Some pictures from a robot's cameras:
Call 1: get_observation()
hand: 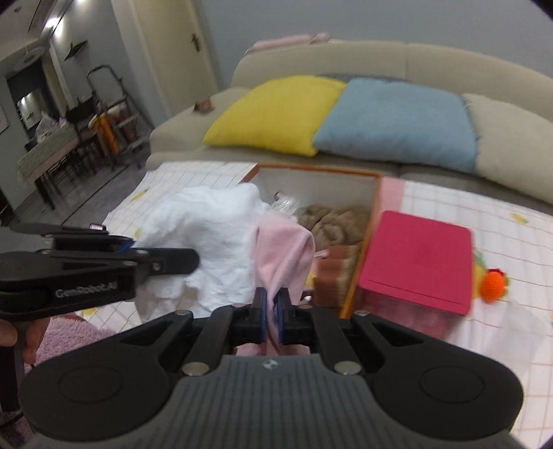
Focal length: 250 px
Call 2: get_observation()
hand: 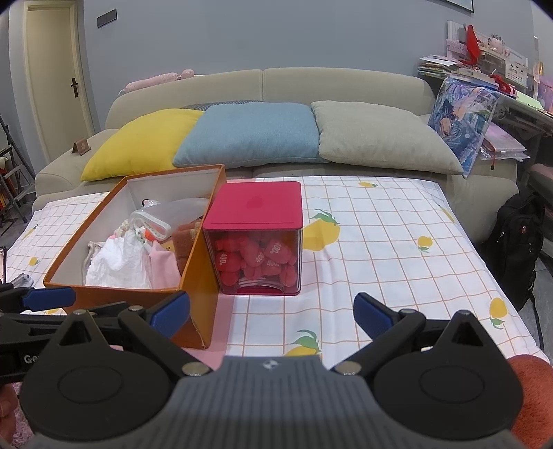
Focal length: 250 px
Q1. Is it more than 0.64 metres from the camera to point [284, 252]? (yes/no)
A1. No.

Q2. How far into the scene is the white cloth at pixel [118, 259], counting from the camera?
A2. It's about 0.304 metres away.

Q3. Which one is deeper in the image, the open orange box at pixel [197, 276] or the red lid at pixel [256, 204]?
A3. The red lid is further away.

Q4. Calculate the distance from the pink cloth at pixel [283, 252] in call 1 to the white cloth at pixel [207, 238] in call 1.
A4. 0.049 metres or so.

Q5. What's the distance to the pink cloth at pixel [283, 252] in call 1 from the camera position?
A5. Roughly 0.142 metres.

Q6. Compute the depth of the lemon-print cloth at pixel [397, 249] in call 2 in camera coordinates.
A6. Its depth is about 0.422 metres.

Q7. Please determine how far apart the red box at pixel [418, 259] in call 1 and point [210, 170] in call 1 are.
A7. Just about 0.641 metres.

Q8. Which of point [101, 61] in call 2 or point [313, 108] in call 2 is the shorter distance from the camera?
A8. Going with point [313, 108] in call 2.

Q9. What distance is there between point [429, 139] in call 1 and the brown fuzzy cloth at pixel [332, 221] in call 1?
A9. Estimated: 0.353 metres.

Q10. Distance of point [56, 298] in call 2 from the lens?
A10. 0.158 metres or so.

